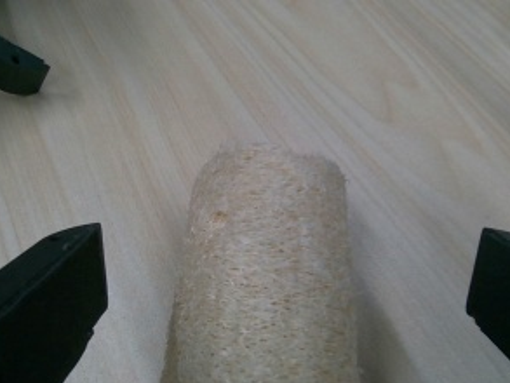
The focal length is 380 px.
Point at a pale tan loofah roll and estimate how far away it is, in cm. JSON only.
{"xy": [260, 359], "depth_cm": 7.8}
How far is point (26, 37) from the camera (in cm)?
18.9
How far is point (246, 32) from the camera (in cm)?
18.2
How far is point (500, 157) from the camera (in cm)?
14.8
